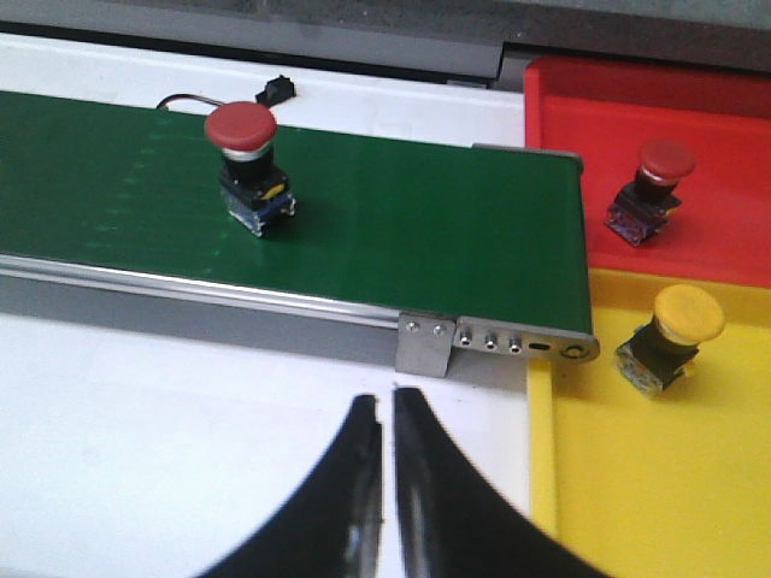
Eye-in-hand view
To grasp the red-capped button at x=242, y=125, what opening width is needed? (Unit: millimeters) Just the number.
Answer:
37
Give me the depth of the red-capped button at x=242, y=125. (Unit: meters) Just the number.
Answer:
0.320
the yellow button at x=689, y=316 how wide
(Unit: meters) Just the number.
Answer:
0.037
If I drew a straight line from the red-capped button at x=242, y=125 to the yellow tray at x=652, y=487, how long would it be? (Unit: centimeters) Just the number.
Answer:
31.0
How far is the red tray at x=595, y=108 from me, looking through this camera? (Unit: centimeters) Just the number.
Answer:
56.3
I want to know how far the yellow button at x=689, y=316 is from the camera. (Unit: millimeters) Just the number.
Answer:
333
